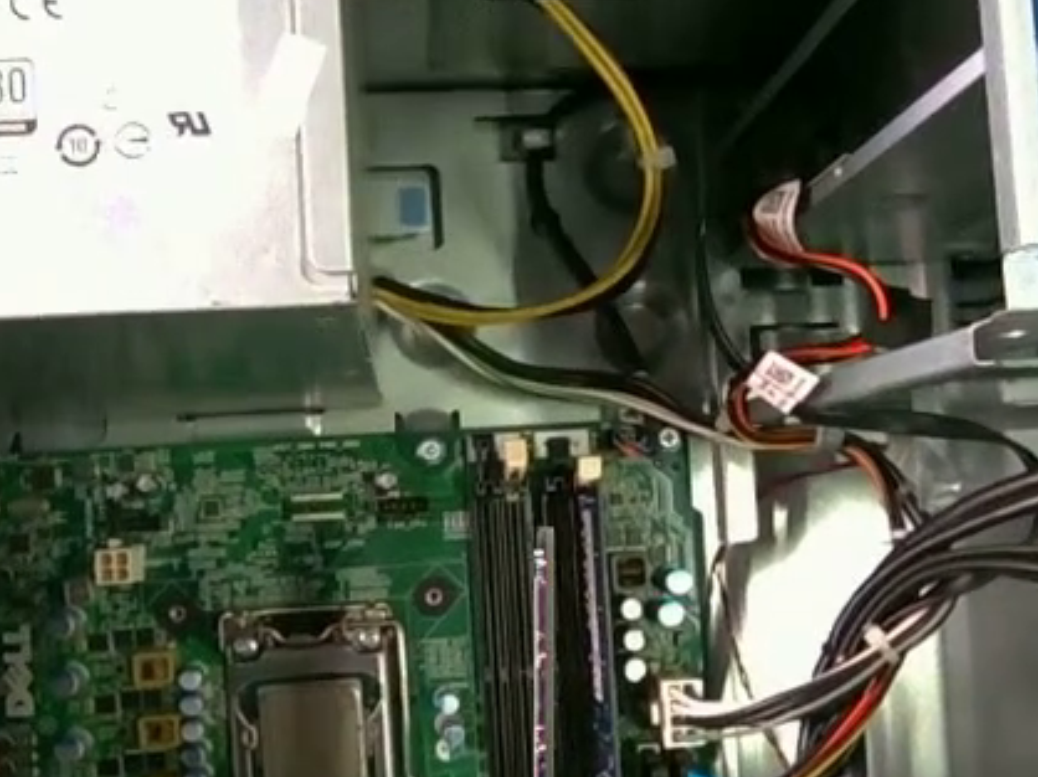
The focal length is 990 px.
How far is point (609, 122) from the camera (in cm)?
31.4
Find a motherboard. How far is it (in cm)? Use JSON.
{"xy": [214, 683], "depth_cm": 28.8}
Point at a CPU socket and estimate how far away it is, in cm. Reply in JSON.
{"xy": [321, 706], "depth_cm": 28.4}
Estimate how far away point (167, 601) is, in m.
0.288
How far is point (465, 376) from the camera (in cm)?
30.7
